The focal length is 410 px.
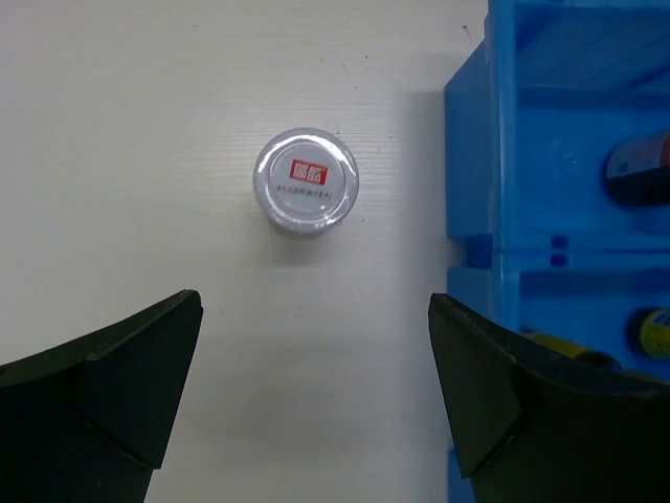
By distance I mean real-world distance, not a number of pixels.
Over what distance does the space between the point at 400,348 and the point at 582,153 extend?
230mm

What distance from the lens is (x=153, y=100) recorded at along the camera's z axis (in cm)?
32.2

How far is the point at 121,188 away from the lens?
1.050ft

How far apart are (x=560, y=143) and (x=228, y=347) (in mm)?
327

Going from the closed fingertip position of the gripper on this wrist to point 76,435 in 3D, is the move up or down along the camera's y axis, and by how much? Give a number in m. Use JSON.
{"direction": "down", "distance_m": 0.018}

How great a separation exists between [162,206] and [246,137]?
8.6 cm

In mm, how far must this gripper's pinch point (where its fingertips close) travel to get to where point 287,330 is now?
189

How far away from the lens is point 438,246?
343mm

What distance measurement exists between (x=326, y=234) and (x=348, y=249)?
2.2 cm

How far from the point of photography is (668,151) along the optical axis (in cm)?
29.1

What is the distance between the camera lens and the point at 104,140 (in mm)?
319

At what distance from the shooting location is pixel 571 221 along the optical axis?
0.350m

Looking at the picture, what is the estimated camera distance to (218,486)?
12.87 inches

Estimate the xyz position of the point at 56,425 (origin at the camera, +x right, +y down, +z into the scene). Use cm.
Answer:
(-4.9, 3.1, 7.3)

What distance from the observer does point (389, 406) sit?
33.9 centimetres

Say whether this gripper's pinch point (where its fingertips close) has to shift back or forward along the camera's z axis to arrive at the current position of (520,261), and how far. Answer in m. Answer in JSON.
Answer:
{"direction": "forward", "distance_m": 0.083}

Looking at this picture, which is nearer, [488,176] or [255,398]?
[488,176]

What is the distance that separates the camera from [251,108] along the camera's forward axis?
329 millimetres

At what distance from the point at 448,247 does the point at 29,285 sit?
334 mm

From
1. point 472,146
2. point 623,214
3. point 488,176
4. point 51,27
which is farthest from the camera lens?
point 623,214

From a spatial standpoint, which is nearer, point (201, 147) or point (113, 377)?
point (113, 377)

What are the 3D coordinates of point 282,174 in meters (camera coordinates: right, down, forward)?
(-0.026, -0.046, 0.236)

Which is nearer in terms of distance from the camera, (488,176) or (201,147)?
(488,176)

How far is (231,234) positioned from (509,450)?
0.276 metres

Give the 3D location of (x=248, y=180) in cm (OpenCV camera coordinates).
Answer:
(-6.3, -6.0, 32.9)

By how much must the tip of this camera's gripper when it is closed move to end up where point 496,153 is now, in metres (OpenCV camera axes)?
(0.103, -0.075, 0.086)

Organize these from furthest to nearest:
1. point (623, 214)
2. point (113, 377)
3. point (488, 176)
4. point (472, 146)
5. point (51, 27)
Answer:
point (623, 214) → point (51, 27) → point (472, 146) → point (488, 176) → point (113, 377)
